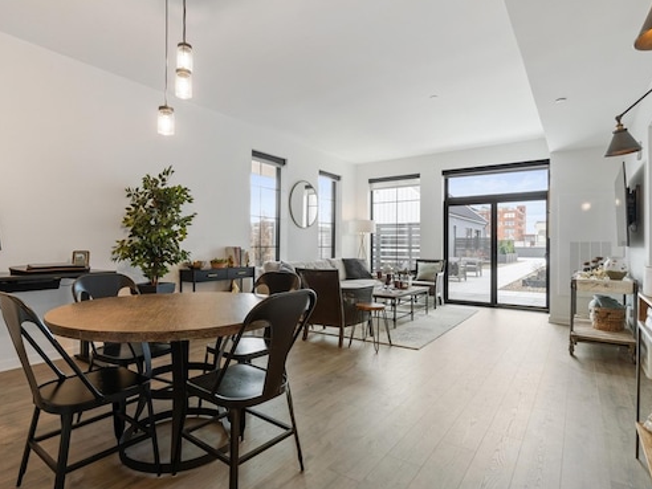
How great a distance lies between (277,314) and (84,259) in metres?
2.89

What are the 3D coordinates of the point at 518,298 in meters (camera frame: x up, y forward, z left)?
(-0.95, 6.81, -3.38)

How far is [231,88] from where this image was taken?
4.33 m

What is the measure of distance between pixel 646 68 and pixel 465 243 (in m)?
4.52

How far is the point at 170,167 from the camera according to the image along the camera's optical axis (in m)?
4.16

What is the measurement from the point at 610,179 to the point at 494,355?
140 inches

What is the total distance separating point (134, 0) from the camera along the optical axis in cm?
277

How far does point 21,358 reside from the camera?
1.56 metres

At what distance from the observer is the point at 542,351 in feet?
13.5

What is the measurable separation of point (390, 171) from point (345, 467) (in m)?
6.76

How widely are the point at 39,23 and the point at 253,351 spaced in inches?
127

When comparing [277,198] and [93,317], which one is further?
[277,198]

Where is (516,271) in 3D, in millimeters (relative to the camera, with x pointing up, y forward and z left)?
(-468, 6854, -3356)

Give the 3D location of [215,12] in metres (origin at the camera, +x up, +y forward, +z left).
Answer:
(1.78, 2.90, 0.85)

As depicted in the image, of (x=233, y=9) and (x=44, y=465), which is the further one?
(x=233, y=9)

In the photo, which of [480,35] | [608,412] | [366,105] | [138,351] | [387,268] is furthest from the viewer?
[387,268]

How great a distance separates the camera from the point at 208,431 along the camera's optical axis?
2.28 m

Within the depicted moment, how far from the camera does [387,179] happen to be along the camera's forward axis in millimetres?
8114

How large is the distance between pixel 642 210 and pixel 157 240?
4.54 m

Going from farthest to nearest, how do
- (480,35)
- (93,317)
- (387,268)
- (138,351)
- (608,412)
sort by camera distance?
(387,268) → (480,35) → (608,412) → (138,351) → (93,317)

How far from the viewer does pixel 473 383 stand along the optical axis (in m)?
3.16

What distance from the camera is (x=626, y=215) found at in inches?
159

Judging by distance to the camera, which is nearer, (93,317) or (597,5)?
(93,317)
